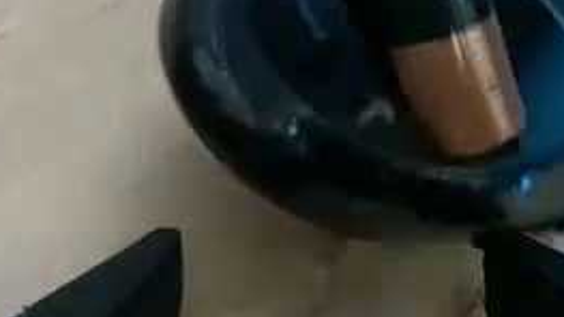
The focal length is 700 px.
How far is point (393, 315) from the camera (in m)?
0.126
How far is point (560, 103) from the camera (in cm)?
10.5
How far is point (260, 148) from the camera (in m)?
0.095
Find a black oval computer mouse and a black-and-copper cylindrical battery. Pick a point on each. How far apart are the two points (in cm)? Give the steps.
Black oval computer mouse: pixel (277, 112), depth: about 9.5 cm
Black-and-copper cylindrical battery: pixel (440, 20), depth: about 9.5 cm
Offset across the image: about 2.6 cm
Depth offset = 9.5 - 9.5 = 0.0 cm
Distance = sqrt(offset across the image^2 + depth offset^2) = sqrt(2.6^2 + 0.0^2) = 2.6 cm
